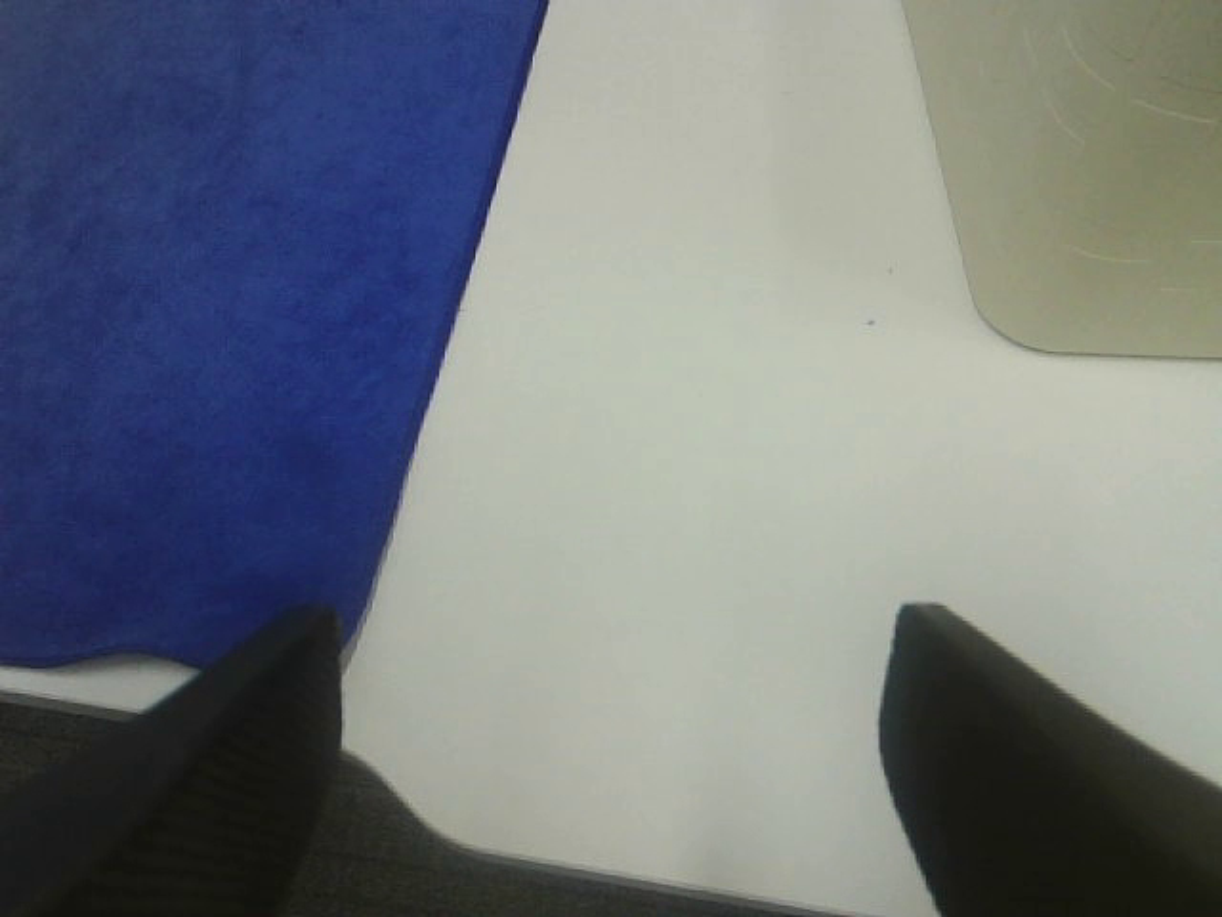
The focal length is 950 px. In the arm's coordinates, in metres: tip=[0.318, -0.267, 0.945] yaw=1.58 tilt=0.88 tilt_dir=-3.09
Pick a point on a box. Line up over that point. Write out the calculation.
Box: at (1070, 172)
Spot straight below the gripper: (628, 855)
Gap right in the image ≈ 0.159 m
Gap up in the image ≈ 0.211 m
Image right, in the arm's axes = (cos(yaw), sin(yaw)) = (cos(1.58), sin(1.58)) = (-0.009, 1.000)
Image up, in the arm's axes = (-sin(yaw), cos(yaw)) = (-1.000, -0.009)
Move = gap right × image right + gap up × image up = 0.159 × (-0.009, 1.000) + 0.211 × (-1.000, -0.009) = (-0.212, 0.157) m
Goal = tip + move = (0.318, -0.267) + (-0.212, 0.157) = (0.106, -0.110) m
Distance to move = √((-0.212)² + 0.157²) = 0.264 m
Lined up before moving (within 0.02 m)? 0.264 ≥ 0.02, so no
